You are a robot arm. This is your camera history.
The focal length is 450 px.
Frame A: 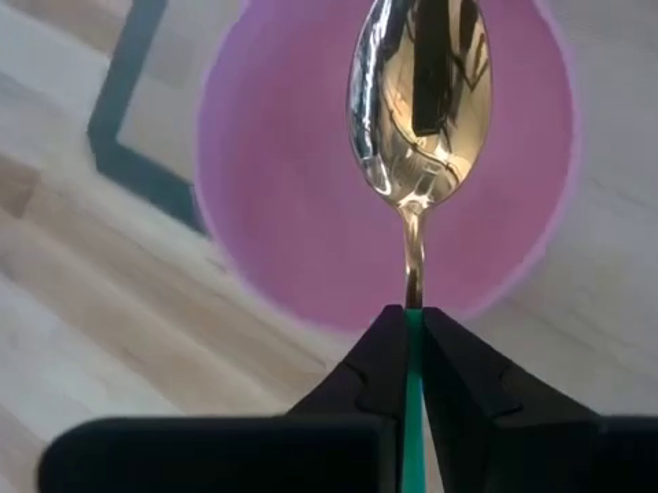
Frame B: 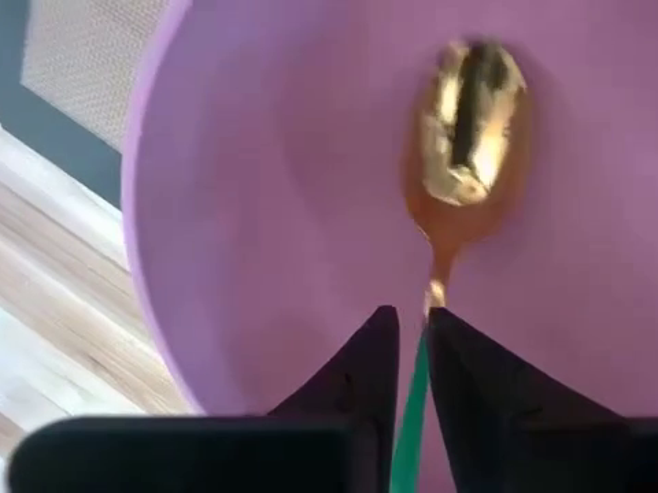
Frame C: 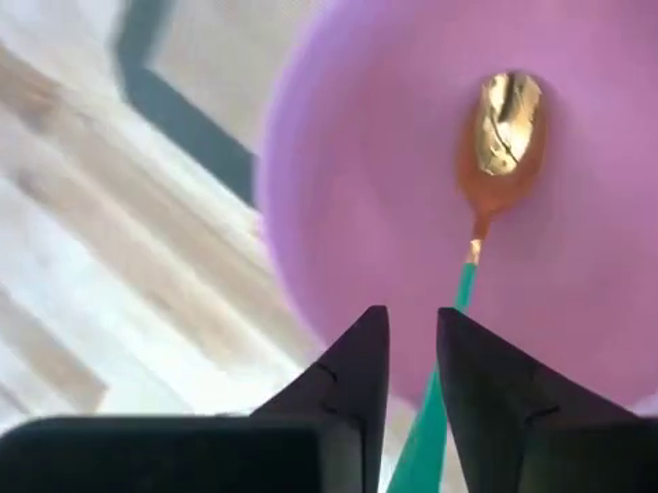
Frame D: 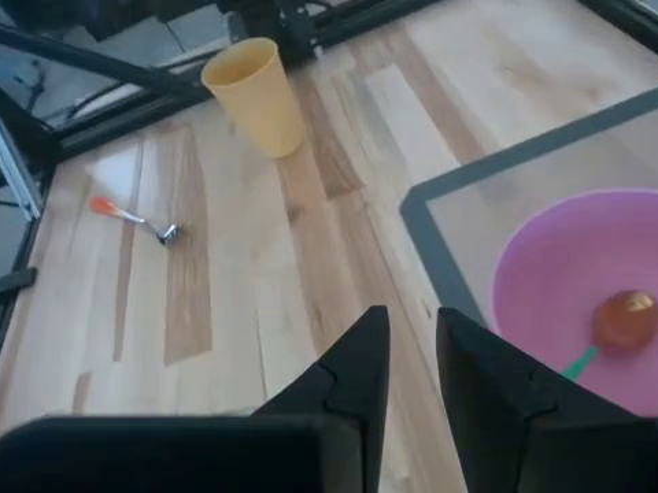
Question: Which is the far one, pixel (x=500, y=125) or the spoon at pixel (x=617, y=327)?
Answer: pixel (x=500, y=125)

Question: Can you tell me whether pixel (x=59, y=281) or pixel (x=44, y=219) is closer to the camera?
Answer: pixel (x=59, y=281)

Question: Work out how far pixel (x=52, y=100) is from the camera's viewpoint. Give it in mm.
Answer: 695

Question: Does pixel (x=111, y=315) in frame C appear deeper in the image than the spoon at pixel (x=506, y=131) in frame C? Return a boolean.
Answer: True

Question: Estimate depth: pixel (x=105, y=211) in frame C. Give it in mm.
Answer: 290

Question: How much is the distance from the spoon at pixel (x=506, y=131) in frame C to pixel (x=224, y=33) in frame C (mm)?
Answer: 145

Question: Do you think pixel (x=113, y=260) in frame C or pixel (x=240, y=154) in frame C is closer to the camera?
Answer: pixel (x=240, y=154) in frame C

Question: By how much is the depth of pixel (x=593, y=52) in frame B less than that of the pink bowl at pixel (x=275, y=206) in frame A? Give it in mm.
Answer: 102

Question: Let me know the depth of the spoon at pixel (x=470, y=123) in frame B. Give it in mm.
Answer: 111

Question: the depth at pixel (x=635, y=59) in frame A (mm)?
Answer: 191

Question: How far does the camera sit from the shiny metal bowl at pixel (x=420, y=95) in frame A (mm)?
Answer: 107

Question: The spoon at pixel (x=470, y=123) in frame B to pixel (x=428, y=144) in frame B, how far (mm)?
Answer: 12

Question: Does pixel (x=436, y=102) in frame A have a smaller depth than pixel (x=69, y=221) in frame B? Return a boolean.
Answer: True

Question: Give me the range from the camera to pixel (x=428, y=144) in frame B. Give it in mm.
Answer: 117

